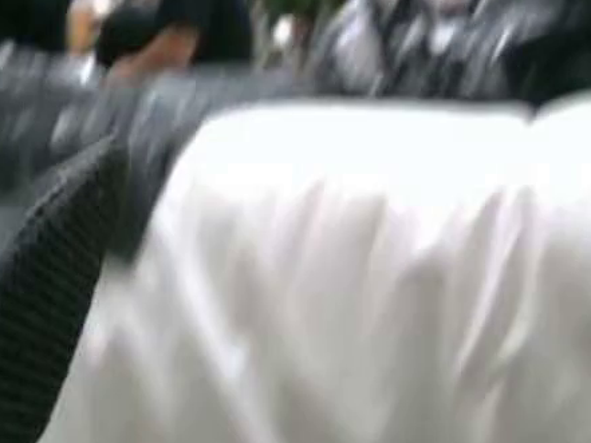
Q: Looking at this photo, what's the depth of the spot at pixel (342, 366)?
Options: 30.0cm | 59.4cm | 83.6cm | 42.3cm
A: 42.3cm
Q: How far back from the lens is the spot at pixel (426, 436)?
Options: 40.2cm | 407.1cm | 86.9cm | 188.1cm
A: 40.2cm
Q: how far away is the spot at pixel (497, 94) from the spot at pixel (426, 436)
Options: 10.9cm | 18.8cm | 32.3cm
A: 32.3cm
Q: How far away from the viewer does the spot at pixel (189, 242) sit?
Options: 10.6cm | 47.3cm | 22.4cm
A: 47.3cm
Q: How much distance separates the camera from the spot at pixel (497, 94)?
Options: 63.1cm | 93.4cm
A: 63.1cm
